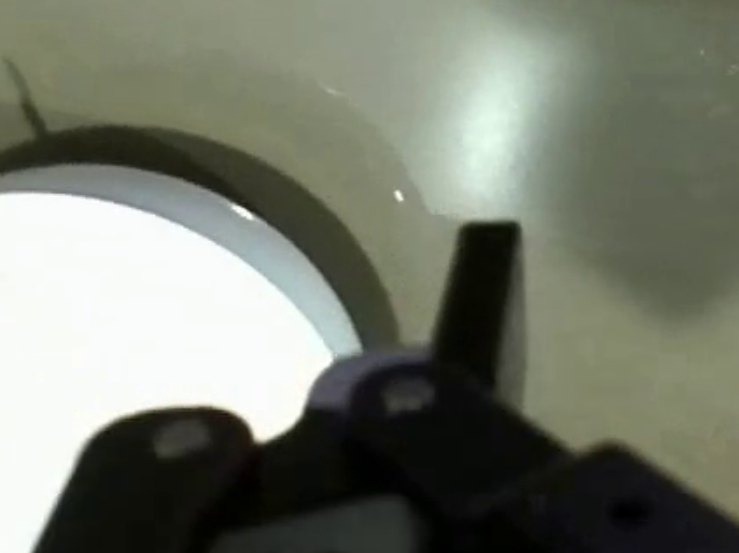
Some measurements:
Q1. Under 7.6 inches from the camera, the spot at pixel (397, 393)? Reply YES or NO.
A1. YES

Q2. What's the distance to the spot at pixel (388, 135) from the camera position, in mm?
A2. 410 millimeters

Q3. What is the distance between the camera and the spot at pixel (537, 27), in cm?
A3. 38.5 centimeters

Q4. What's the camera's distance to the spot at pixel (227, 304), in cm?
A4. 36.6 centimeters

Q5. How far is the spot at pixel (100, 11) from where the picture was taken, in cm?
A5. 41.0 centimeters

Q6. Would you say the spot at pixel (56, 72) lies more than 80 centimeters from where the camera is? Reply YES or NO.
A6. NO

